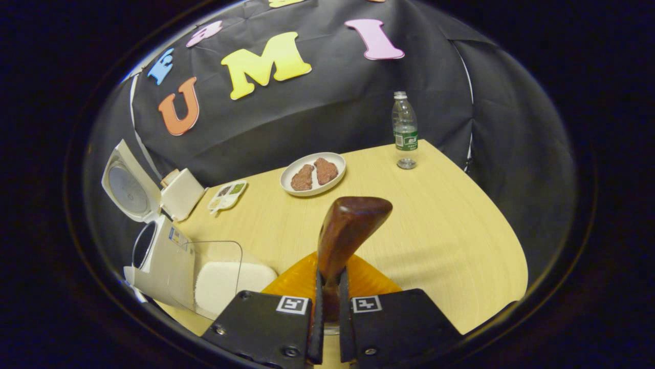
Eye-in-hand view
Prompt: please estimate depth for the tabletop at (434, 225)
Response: 24.8cm.

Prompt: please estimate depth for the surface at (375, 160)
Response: 47.5cm.

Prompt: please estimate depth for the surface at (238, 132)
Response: 59.9cm.

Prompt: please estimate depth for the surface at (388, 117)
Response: 57.3cm.

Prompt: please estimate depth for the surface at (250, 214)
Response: 42.8cm.

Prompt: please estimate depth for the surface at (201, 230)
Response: 42.1cm.

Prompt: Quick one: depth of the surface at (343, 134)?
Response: 62.2cm.

